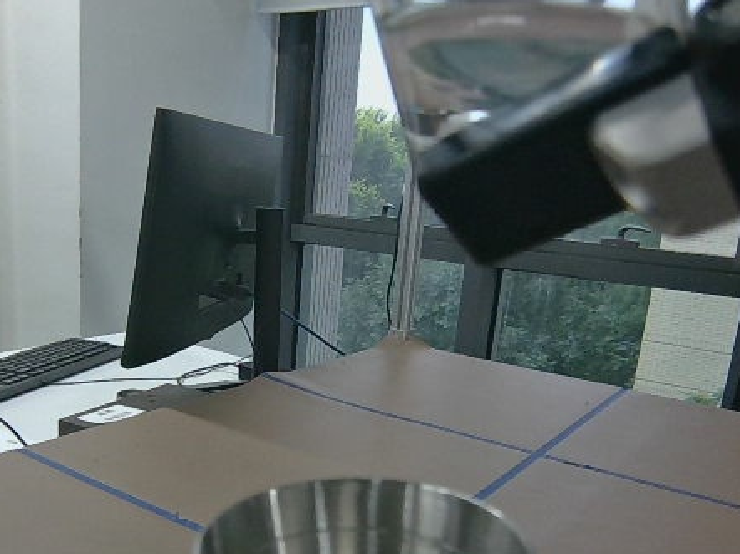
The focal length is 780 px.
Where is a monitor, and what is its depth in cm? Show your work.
Location: (213, 171)
Opposite edges: (195, 341), (225, 124)
Size in the image = √((225 - 195)² + (341 - 124)²) = 219 px
True size ≈ 30.8 cm
Depth = focal length × true size / size in the image = 780 × 30.8 / 219 = 109.7 cm
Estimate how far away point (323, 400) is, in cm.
102.9
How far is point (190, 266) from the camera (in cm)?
106.3
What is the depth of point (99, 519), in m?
0.649
